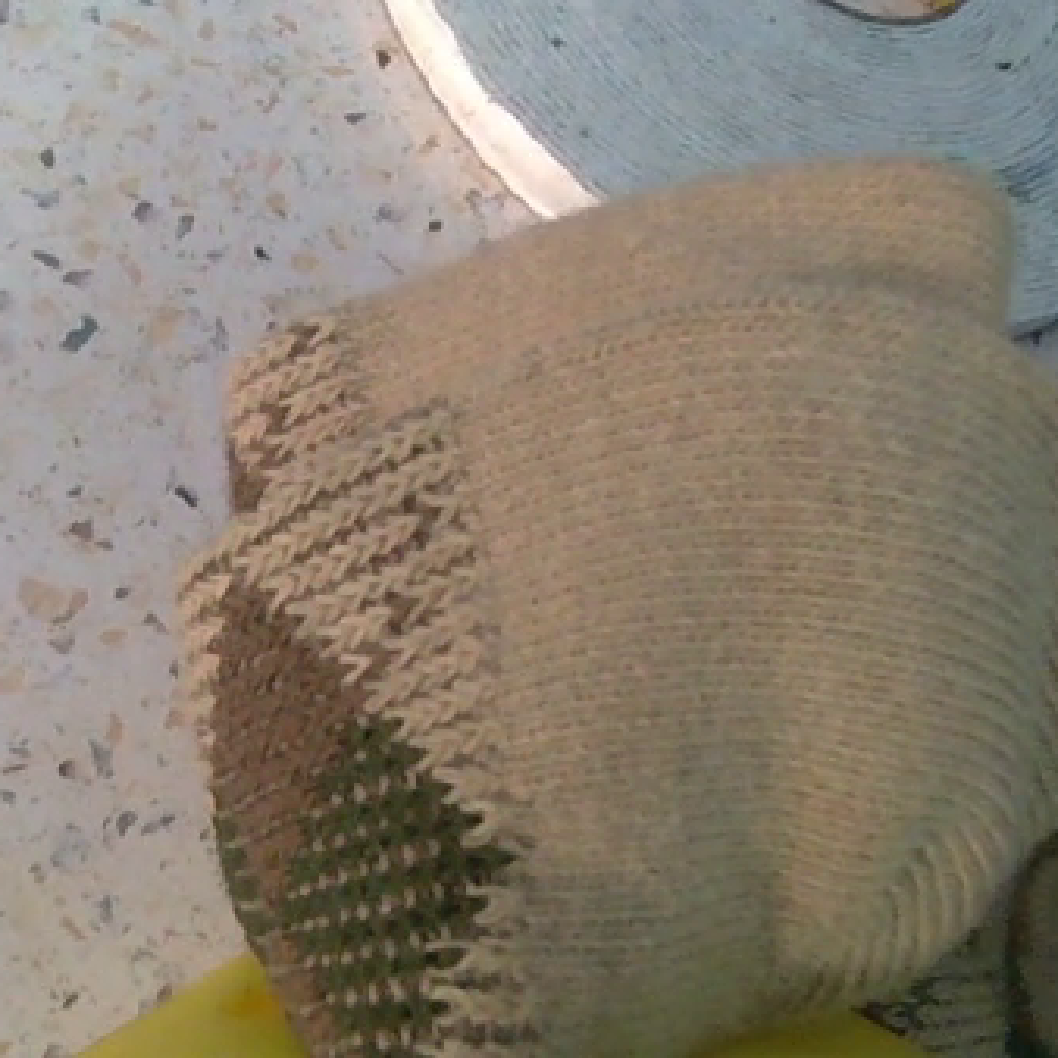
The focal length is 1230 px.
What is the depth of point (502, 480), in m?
0.06
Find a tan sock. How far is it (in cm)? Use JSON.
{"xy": [671, 640], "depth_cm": 6.1}
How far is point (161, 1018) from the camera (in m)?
0.08
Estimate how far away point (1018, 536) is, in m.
0.06
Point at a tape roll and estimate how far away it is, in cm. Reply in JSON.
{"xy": [586, 4], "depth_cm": 13.6}
